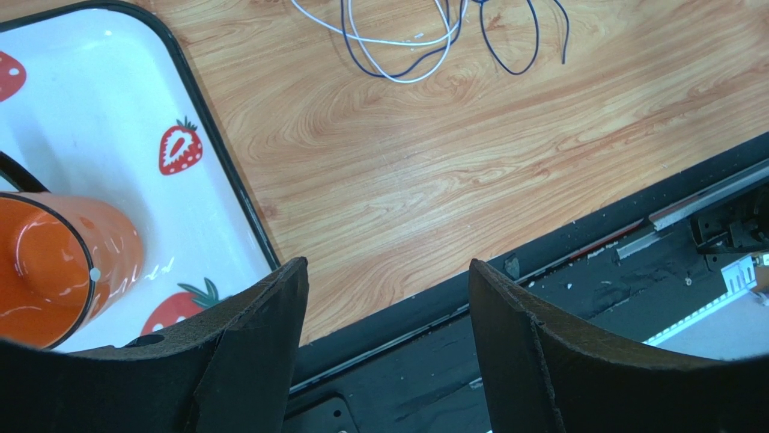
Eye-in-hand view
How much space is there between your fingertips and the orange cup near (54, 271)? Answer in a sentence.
The separation between the fingertips and the orange cup near (54, 271) measures 265 mm.
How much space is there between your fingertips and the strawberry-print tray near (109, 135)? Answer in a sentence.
The separation between the fingertips and the strawberry-print tray near (109, 135) measures 253 mm.
